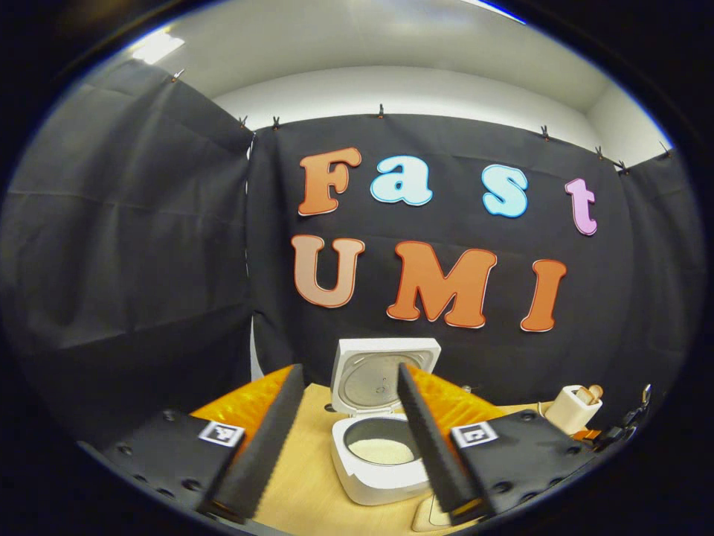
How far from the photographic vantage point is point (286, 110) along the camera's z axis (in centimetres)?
93.4

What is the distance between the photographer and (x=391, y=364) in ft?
1.509

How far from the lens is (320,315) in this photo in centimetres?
93.7

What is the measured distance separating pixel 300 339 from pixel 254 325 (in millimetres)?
235

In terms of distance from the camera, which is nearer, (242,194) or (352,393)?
(352,393)

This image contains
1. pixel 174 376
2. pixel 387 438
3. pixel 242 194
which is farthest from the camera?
pixel 242 194

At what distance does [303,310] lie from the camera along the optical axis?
968 millimetres

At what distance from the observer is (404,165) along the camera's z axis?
2.631 feet

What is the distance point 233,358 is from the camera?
87.7 cm

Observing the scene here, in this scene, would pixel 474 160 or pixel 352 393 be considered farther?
pixel 474 160

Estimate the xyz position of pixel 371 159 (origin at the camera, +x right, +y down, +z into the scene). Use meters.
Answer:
(0.060, -0.479, 0.839)

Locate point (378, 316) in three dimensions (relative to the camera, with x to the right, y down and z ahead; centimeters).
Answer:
(8.1, 20.1, 84.6)

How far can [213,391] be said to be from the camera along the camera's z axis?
729 mm

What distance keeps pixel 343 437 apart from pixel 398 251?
0.657 metres

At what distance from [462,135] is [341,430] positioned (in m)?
1.150

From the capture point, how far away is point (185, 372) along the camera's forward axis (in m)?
0.595

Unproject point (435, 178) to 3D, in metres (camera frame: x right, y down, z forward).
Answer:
(0.287, -0.369, 0.775)

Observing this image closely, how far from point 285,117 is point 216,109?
38.3cm

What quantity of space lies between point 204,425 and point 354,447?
0.532 m

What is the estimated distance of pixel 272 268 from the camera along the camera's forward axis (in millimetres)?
992

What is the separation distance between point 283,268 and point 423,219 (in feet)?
2.024

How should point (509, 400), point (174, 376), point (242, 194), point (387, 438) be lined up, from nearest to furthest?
point (387, 438) < point (174, 376) < point (509, 400) < point (242, 194)
